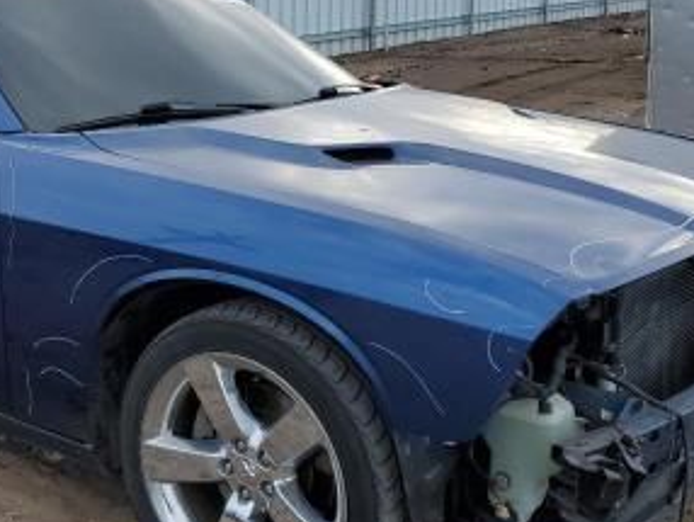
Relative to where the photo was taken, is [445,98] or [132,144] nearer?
[132,144]

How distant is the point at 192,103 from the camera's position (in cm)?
369

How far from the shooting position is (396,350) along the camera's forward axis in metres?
2.69

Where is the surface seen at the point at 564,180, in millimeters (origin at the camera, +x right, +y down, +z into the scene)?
(541, -203, 3248)

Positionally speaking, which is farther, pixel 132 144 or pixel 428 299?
pixel 132 144

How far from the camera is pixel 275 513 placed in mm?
2959

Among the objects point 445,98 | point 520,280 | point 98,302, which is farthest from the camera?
point 445,98

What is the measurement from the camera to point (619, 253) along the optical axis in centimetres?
282

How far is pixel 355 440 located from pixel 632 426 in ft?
2.00

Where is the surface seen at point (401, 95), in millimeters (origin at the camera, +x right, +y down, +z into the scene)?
(184, -569, 4347)

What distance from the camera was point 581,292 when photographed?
8.56 feet

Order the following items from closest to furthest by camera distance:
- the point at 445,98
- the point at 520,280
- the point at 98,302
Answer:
the point at 520,280
the point at 98,302
the point at 445,98

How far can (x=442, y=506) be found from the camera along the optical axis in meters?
2.84

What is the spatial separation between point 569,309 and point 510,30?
21.0m

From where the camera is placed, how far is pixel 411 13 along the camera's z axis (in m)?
20.1

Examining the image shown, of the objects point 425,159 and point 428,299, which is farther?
point 425,159

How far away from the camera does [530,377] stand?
2.82 metres

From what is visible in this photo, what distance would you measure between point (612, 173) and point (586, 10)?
24077 mm

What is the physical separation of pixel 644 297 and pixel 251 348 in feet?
3.33

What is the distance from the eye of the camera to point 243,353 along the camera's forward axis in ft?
9.48

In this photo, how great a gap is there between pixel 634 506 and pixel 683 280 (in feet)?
2.44

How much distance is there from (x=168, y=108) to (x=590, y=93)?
11359 millimetres

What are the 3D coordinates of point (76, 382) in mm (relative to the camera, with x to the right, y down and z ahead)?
(-714, 322, 3244)
